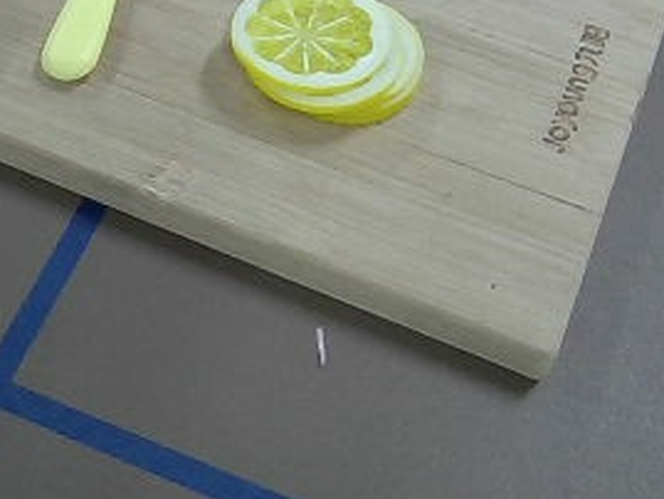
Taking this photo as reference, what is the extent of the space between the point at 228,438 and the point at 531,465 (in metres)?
0.096

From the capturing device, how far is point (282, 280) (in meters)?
0.400

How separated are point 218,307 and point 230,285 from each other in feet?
0.034

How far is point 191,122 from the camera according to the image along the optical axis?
1.362 ft

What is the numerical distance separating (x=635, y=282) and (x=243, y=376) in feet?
0.473

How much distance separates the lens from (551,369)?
395 millimetres

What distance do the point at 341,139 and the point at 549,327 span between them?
9.9 centimetres

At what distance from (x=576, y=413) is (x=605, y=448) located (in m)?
0.014

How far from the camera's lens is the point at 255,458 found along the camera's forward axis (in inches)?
14.26

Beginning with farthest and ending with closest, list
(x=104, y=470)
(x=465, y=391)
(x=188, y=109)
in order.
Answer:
1. (x=188, y=109)
2. (x=465, y=391)
3. (x=104, y=470)

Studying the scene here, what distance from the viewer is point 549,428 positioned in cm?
38.2

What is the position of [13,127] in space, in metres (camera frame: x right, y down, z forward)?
(-0.115, -0.044, 0.404)

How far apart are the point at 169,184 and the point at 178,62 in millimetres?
58

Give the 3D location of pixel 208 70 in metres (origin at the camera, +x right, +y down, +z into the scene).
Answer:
(-0.047, -0.068, 0.430)

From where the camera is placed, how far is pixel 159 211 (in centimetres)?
39.8

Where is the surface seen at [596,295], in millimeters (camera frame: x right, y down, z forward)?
(91, 16, 414)

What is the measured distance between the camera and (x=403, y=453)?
37.0cm

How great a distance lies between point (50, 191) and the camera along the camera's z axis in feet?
1.342

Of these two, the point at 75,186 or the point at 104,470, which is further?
the point at 75,186

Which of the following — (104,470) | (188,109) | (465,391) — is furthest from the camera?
(188,109)

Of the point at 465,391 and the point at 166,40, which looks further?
the point at 166,40

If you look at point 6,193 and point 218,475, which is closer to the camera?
point 218,475

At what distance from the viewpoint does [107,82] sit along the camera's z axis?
1.380 feet
